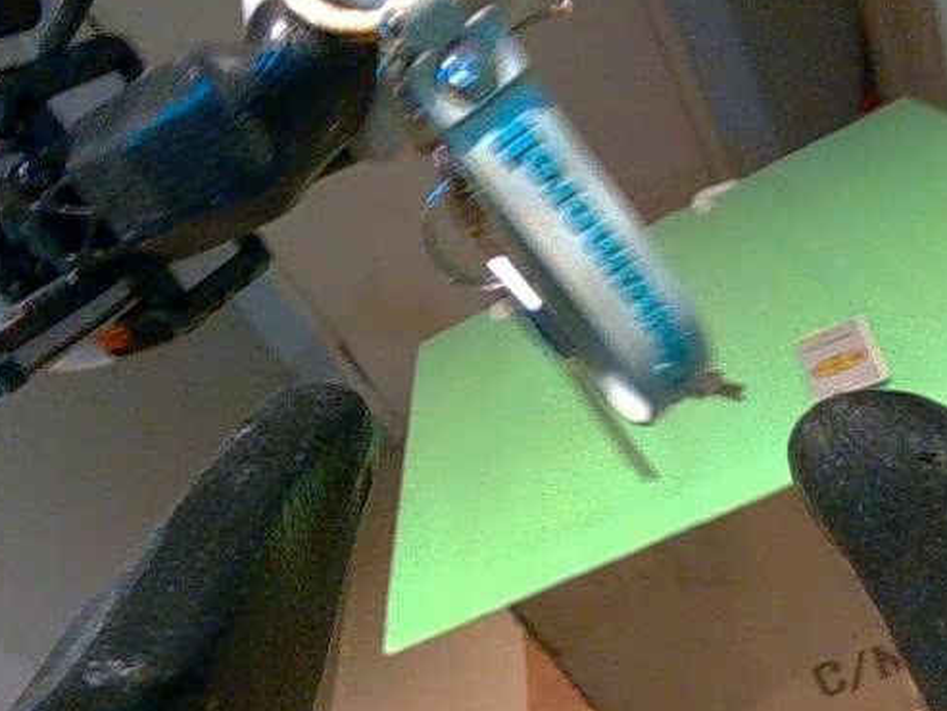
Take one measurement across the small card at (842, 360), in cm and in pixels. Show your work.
Physical size ≈ 5.2 cm
Endpoints: (807, 374), (876, 347)
Size in the image = sqrt((876 - 807)^2 + (374 - 347)^2) = 74 px
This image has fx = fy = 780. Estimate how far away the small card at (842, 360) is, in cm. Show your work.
Distance = focal length * physical size / size in the image = 780 * 5.2 / 74 = 54.8 cm
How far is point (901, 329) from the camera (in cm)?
56.8
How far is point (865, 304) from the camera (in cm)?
61.0
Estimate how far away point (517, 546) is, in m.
0.607
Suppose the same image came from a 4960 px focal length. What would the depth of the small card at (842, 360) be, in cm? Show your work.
Distance = focal length * physical size / size in the image = 4960 * 5.2 / 74 = 348.5 cm
